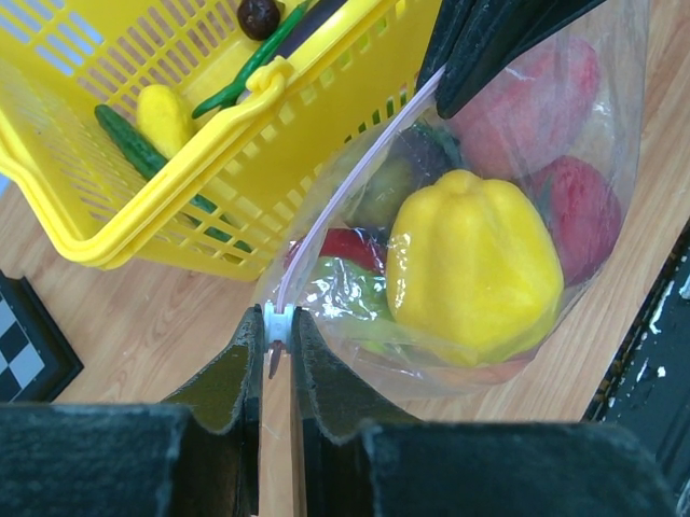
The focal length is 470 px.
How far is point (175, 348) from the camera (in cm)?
49.2
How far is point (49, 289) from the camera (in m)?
0.566
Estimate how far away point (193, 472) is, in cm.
3.9
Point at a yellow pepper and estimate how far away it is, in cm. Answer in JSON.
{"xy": [471, 264], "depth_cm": 19.5}
